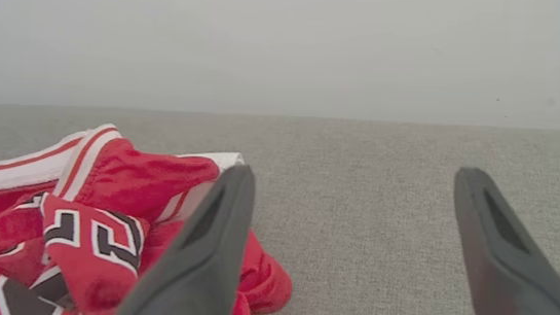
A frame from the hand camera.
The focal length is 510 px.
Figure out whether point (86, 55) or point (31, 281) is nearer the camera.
Point (31, 281)

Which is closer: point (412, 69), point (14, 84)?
Point (412, 69)

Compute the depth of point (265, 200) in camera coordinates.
14.3 inches

